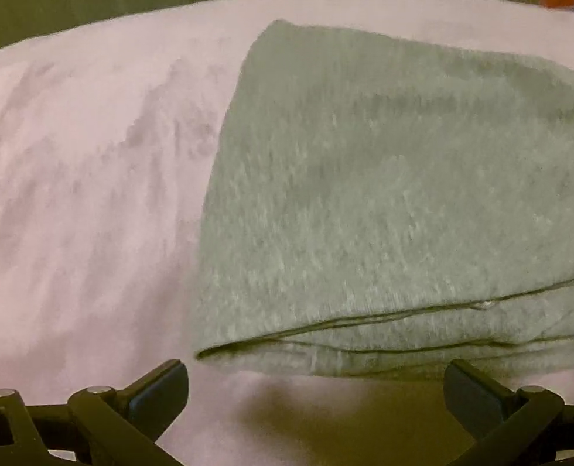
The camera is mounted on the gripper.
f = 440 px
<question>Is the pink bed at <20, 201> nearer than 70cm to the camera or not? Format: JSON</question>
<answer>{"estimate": true}</answer>
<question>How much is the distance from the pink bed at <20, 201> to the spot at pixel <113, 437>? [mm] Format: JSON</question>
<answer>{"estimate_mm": 337}</answer>
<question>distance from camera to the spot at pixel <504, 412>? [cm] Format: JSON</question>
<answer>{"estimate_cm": 9.2}</answer>
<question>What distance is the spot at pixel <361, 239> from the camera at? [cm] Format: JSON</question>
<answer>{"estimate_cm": 22.6}</answer>
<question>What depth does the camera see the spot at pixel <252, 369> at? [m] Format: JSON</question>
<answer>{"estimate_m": 0.245}</answer>
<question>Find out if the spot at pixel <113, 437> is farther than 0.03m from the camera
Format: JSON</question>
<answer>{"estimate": true}</answer>
